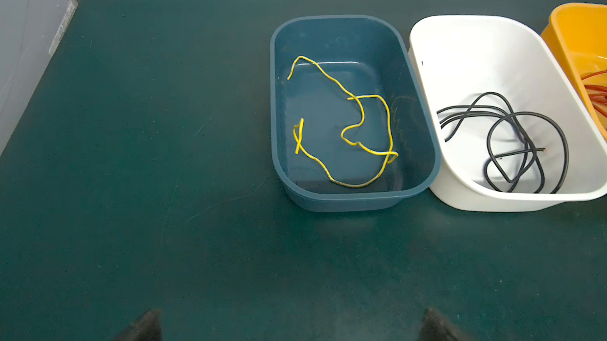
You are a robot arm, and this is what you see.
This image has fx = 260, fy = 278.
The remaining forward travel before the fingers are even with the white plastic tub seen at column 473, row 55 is 0.347 meters.
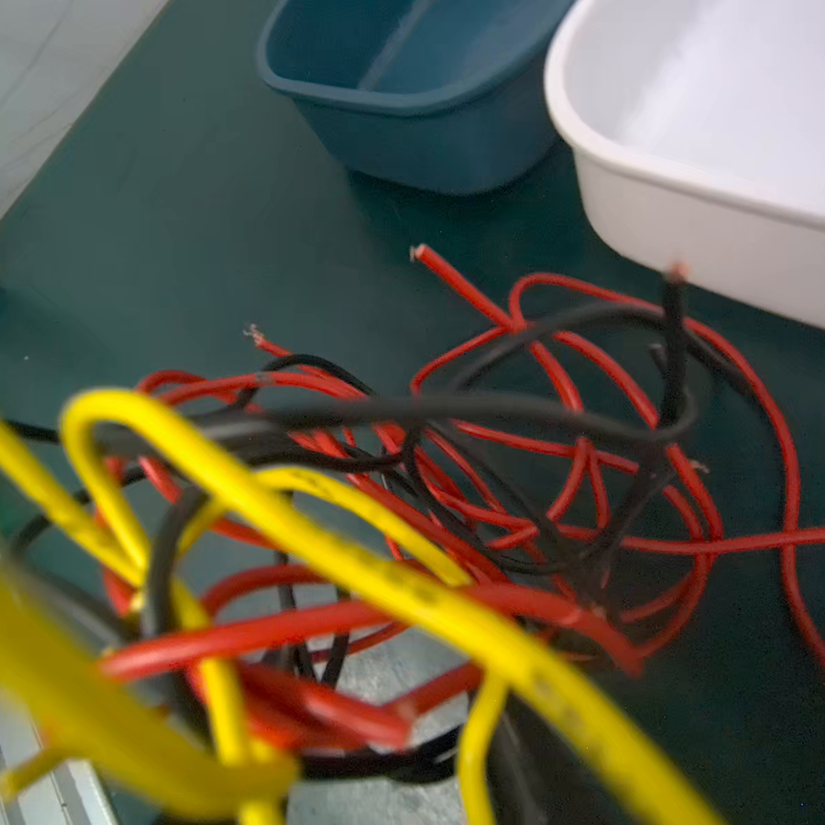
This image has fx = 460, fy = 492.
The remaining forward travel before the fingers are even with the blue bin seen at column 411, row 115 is 0.152 meters.
